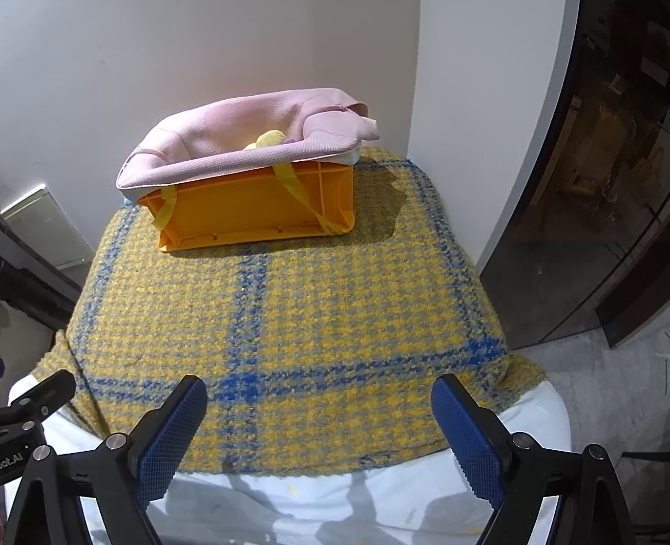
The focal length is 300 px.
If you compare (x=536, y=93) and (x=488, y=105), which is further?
(x=488, y=105)

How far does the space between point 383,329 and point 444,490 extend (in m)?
0.182

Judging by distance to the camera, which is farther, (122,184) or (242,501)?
(122,184)

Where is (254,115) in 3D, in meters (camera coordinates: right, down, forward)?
(-0.121, -0.245, 0.410)

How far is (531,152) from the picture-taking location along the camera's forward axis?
240mm

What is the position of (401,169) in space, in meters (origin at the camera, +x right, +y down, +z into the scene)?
(0.118, -0.183, 0.502)

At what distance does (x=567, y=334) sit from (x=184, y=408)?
1.086m

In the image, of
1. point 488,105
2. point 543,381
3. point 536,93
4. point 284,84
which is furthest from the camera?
point 284,84

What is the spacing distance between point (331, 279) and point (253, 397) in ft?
0.538

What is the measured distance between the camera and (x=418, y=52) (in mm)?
431

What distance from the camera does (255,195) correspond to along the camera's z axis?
0.352 meters

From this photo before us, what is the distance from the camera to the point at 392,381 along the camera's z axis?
0.932ft

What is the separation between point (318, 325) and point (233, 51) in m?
0.484

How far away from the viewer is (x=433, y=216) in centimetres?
42.2

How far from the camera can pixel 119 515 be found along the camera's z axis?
0.035 metres

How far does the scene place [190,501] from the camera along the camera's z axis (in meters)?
0.205

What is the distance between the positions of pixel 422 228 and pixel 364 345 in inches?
7.41

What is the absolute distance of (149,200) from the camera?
317 mm

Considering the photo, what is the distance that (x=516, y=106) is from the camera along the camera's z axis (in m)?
0.235

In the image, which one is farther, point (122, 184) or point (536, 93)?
point (122, 184)

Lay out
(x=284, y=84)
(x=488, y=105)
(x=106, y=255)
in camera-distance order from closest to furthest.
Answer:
(x=488, y=105), (x=106, y=255), (x=284, y=84)

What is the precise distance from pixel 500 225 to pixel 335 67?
0.392m

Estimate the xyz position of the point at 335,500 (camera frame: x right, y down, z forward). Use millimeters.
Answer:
(3, 204, 215)
